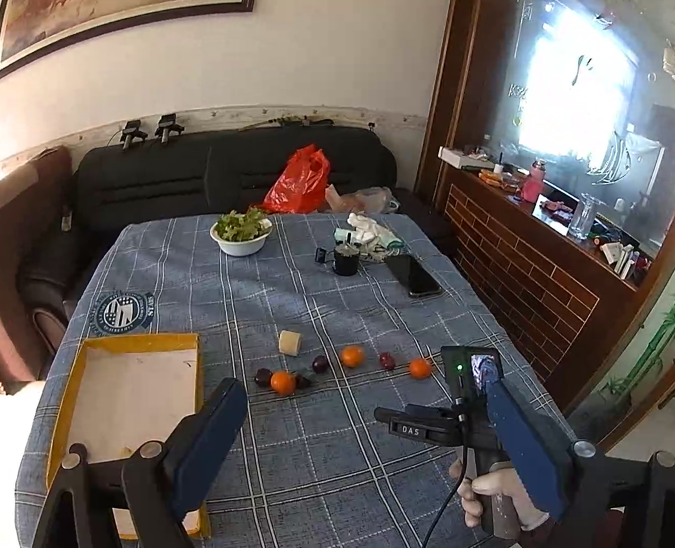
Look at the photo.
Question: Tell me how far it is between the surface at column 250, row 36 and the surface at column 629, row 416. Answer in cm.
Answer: I'd say 244.9 centimetres.

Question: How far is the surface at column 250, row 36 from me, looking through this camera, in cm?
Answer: Somewhere near 138.6 centimetres.

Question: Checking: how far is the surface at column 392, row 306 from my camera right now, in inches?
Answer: It's roughly 24.8 inches from the lens.

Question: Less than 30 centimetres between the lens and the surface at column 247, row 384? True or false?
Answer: false

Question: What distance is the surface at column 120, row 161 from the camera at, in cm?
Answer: Roughly 134.6 centimetres from the viewpoint.

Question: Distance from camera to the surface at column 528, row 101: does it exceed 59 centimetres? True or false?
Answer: true

